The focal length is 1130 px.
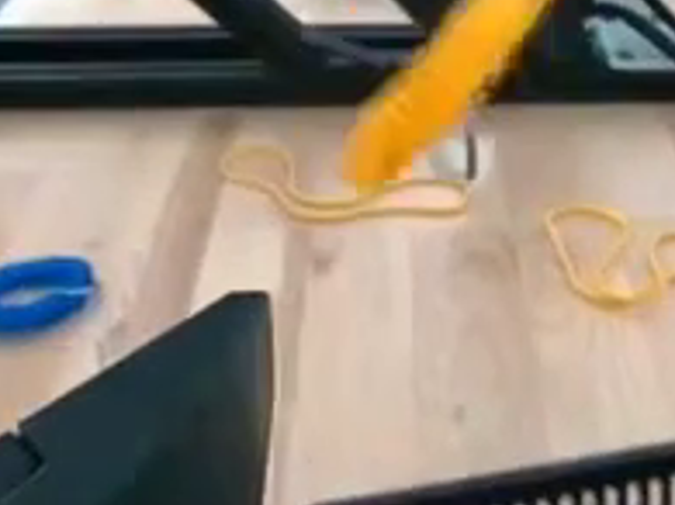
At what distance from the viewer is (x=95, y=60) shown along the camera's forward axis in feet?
2.17

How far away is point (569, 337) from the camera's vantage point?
45.5 cm

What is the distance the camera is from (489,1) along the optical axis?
0.16 meters

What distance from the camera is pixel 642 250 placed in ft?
1.65

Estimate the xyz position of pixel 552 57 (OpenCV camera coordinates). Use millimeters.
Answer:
(118, -107, 600)

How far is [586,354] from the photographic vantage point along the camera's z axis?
0.45 metres

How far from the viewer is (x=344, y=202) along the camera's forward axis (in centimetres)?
54.6

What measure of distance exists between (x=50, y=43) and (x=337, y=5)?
18.3 cm

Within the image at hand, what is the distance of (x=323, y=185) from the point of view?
560 mm

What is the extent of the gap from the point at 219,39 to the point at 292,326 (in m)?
0.25

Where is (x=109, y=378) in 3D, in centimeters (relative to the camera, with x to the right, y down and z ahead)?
(-1.7, 0.9, 8.7)

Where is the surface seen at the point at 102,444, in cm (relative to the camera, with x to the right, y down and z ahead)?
(-1.5, 1.2, 7.5)

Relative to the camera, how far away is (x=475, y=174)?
0.56 meters

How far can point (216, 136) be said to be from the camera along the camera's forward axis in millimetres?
606
